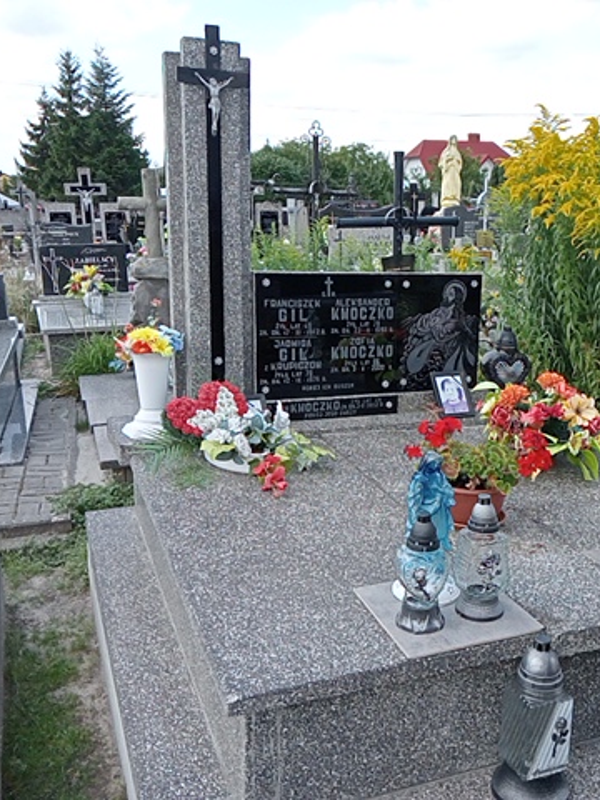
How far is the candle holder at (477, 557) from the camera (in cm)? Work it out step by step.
Endpoints: (480, 493), (480, 622)
Actual span ~ 29.5 cm
Span in the image = 622 - 493 = 129 px
Focal length ~ 860 px
Distance from the camera = focal length * actual span / span in the image = 860 * 29.5 / 129 = 196.7 cm
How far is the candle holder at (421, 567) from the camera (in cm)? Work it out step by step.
Endpoints: (422, 515), (420, 635)
Actual span ~ 27.2 cm
Span in the image = sqrt((422 - 420)**2 + (635 - 515)**2) = 120 px
Distance from the camera = focal length * actual span / span in the image = 860 * 27.2 / 120 = 194.9 cm
